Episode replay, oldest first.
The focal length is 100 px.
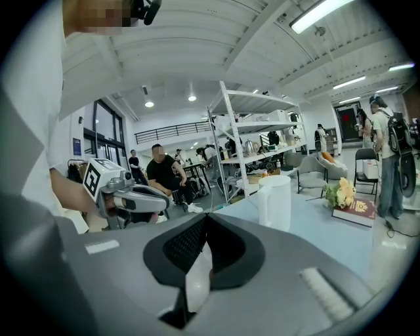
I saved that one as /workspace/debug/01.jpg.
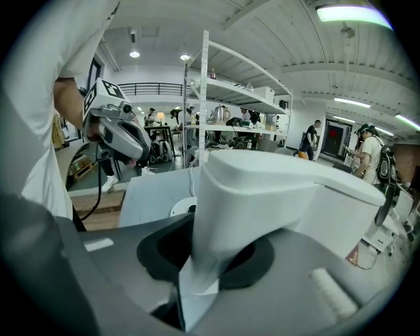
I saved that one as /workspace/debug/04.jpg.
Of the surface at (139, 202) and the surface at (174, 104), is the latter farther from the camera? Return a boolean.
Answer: True
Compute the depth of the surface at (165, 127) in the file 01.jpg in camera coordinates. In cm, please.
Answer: About 653 cm.
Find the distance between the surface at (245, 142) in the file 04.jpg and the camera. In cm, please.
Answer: Close to 163 cm.
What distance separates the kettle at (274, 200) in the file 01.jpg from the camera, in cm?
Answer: Around 32 cm.
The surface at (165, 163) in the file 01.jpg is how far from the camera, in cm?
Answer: The depth is 157 cm.
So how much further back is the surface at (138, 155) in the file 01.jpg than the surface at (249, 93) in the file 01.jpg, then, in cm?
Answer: About 529 cm.
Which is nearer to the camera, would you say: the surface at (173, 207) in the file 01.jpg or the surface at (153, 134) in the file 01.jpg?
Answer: The surface at (173, 207) in the file 01.jpg, I think.
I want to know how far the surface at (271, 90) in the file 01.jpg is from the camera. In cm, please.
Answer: Roughly 206 cm.
